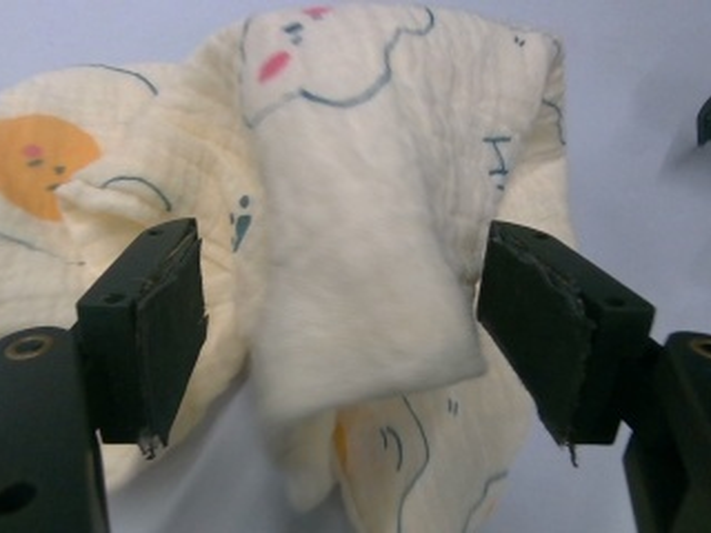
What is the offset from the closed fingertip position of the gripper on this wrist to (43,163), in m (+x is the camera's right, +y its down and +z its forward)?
(-0.090, -0.036, 0.018)

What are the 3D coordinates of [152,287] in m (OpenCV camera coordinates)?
(-0.033, 0.003, 0.075)

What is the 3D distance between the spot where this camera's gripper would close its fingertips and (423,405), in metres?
0.041

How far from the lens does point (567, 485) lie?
15.0 cm

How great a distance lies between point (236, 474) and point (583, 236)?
0.470 feet

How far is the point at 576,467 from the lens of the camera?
15.2 centimetres

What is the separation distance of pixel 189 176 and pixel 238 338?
0.165ft

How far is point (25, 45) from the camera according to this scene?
172 millimetres

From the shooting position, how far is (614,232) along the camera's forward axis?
0.184 meters

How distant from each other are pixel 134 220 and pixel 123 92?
2.14 inches

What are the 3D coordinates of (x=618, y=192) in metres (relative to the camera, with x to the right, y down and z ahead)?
(0.099, -0.028, 0.191)

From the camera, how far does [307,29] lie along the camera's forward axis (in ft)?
0.384

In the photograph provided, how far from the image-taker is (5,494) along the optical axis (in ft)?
0.146

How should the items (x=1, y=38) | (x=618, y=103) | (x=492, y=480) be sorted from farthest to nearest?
(x=618, y=103)
(x=1, y=38)
(x=492, y=480)

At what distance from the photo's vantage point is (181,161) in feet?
0.450

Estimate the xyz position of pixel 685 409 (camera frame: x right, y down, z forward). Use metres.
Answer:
(0.040, 0.017, 0.062)

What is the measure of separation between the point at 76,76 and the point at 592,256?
0.617ft

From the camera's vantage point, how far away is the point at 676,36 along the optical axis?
0.741 feet

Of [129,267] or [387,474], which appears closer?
[129,267]

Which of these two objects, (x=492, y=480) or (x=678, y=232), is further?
(x=678, y=232)

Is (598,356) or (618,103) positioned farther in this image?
(618,103)

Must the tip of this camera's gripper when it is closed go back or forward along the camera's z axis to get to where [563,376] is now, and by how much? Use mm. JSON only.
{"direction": "back", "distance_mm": 32}

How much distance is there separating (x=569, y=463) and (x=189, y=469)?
0.113 m

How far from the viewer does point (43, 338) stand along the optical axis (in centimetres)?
6.8

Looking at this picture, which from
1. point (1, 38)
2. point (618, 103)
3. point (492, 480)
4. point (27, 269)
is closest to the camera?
point (27, 269)

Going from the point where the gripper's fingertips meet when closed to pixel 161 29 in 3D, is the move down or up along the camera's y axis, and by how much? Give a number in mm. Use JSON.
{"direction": "up", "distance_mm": 101}

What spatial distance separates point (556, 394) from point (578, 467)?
0.087 metres
